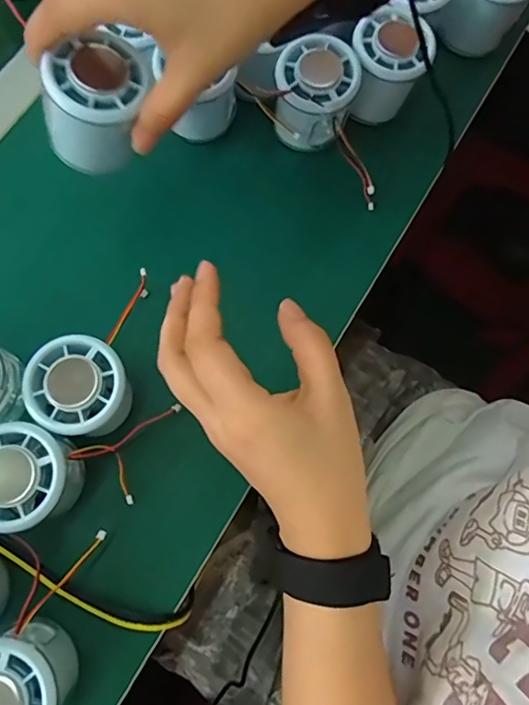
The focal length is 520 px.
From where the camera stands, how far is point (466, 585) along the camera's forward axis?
32.3 centimetres

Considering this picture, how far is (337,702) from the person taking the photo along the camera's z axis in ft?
0.91

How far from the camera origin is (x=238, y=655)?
0.47 meters

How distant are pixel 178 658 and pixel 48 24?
0.51 meters

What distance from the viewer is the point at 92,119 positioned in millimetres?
266

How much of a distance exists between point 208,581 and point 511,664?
302 millimetres

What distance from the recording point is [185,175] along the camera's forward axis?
41.8 centimetres

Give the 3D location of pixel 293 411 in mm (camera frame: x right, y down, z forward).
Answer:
(12, 28, 248)

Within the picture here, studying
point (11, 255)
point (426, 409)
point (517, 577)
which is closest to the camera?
point (517, 577)

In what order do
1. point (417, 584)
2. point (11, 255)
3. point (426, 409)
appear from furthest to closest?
1. point (426, 409)
2. point (11, 255)
3. point (417, 584)

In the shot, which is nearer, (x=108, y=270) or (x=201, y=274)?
(x=201, y=274)

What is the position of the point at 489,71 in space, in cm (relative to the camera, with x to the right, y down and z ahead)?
(18.8, -23.8, 44.9)

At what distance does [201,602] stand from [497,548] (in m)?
0.29

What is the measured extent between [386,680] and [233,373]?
0.625 feet

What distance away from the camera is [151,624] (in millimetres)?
306

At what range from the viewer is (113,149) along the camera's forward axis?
0.30 meters

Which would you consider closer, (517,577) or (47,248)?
(517,577)

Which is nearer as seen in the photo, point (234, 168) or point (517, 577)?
point (517, 577)

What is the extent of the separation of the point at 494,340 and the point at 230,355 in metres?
0.81

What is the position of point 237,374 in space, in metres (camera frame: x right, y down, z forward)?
(-0.013, 0.010, 0.243)

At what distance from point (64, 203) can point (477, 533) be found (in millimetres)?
377

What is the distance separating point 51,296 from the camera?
419mm

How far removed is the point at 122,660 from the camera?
1.067 ft
